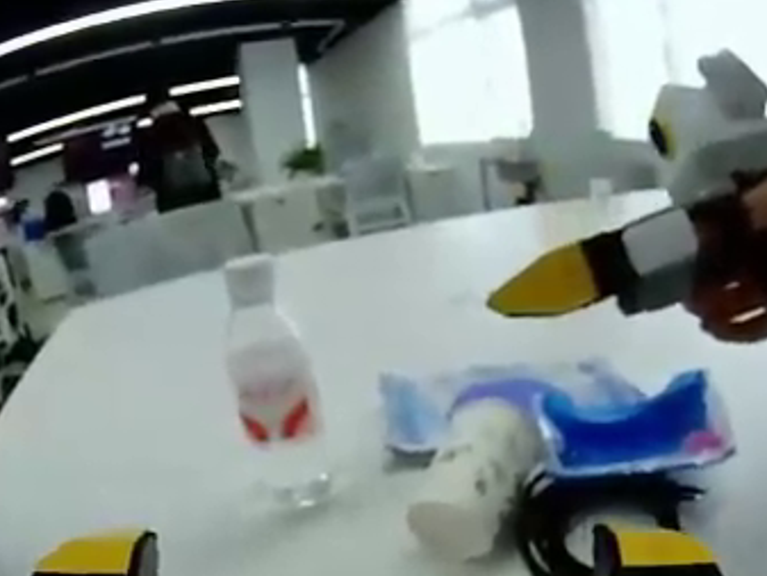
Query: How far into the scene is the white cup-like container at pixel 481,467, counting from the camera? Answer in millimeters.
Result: 260 millimeters
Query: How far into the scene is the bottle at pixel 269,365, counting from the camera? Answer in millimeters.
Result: 288 millimeters
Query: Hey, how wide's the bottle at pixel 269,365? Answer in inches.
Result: 2.0 inches
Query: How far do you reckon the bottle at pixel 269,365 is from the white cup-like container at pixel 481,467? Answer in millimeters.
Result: 138 millimeters
